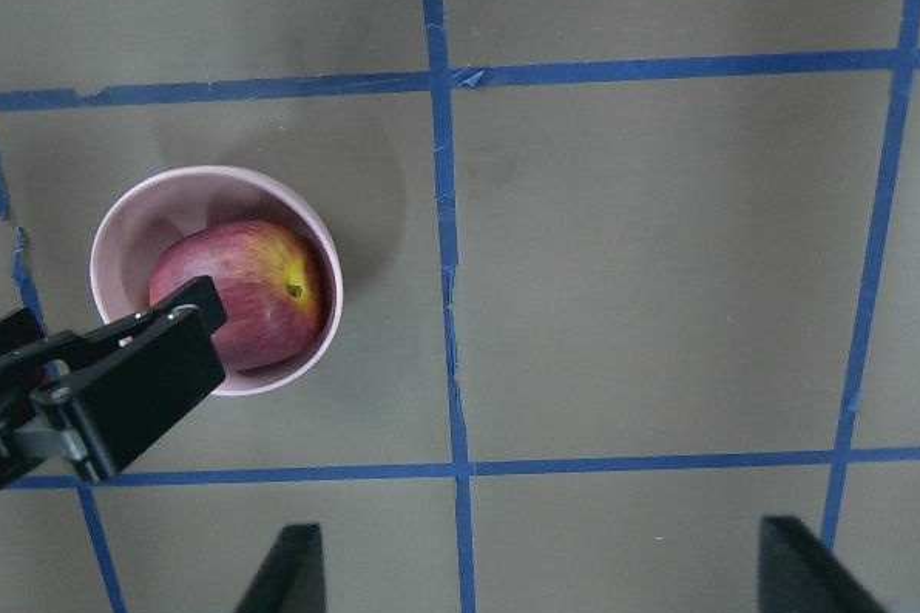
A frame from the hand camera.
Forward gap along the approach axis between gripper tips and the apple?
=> Measured along the approach axis, the fingertips are short of the apple by 0.189 metres.
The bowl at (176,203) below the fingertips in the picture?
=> Nope.
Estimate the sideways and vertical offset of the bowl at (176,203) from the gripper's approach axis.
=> The in-plane displacement from the gripper axis to the bowl at (176,203) amounts to 0.170 metres left and 0.075 metres up.
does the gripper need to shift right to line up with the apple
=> Nope
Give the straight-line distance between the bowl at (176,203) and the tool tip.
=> The bowl sits 0.283 metres from the gripper's fingertips.
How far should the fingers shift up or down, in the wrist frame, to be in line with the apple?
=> In the wrist view, the vertical jog that puts the tool tip in line with the apple is 0.044 metres up.
